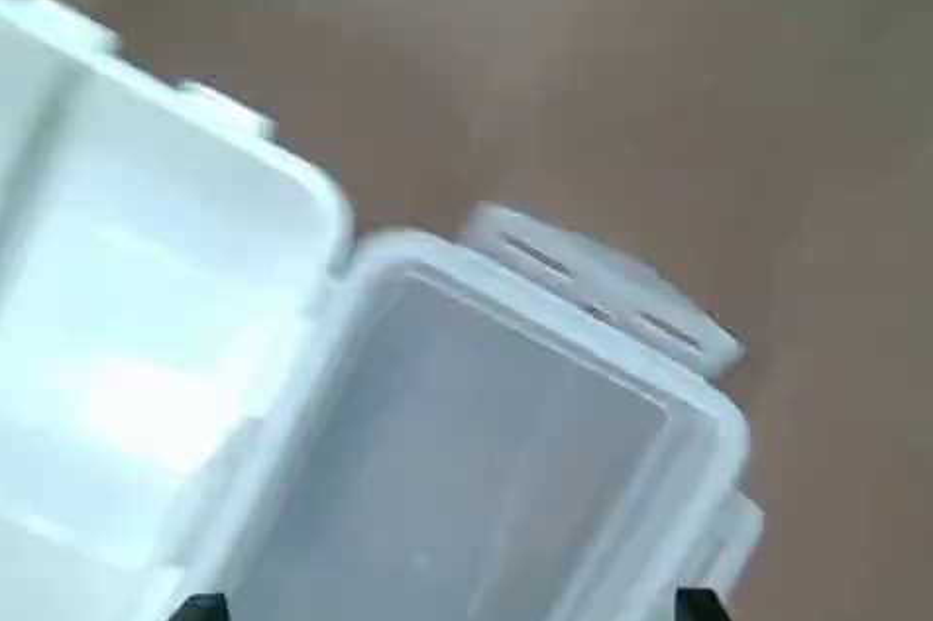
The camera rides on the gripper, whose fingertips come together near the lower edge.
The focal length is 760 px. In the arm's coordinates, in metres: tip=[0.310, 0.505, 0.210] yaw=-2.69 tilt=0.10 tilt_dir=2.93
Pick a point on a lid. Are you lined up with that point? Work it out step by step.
Lid: at (460, 484)
Where the gripper would land: (450, 373)
Offset right in the picture ≈ 0.004 m
Offset up in the picture ≈ -0.054 m
Picture right, in the arm's axes = (cos(yaw), sin(yaw)) = (cos(-2.69), sin(-2.69)) = (-0.900, -0.436)
Picture up, in the arm's axes = (-sin(yaw), cos(yaw)) = (0.436, -0.900)
Move = offset right * picture right + offset up * picture up = 0.004 * (-0.900, -0.436) + (-0.054) * (0.436, -0.900) = (-0.027, 0.047) m
Goal = tip + move = (0.310, 0.505) + (-0.027, 0.047) = (0.283, 0.552) m
Length of the move = sqrt((-0.027)^2 + 0.047^2) = 0.054 m
Lined up (within 0.02 m)? 0.054 >= 0.02, so no
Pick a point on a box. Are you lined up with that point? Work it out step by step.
Box: at (87, 364)
Where the gripper would land: (450, 373)
Offset right in the picture ≈ -0.160 m
Offset up in the picture ≈ 0.010 m
Picture right, in the arm's axes = (cos(yaw), sin(yaw)) = (cos(-2.69), sin(-2.69)) = (-0.900, -0.436)
Picture up, in the arm's axes = (-sin(yaw), cos(yaw)) = (0.436, -0.900)
Move = offset right * picture right + offset up * picture up = -0.160 * (-0.900, -0.436) + 0.010 * (0.436, -0.900) = (0.148, 0.061) m
Goal = tip + move = (0.310, 0.505) + (0.148, 0.061) = (0.458, 0.566) m
Length of the move = sqrt(0.148^2 + 0.061^2) = 0.160 m
Lined up (within 0.02 m)? 0.160 >= 0.02, so no
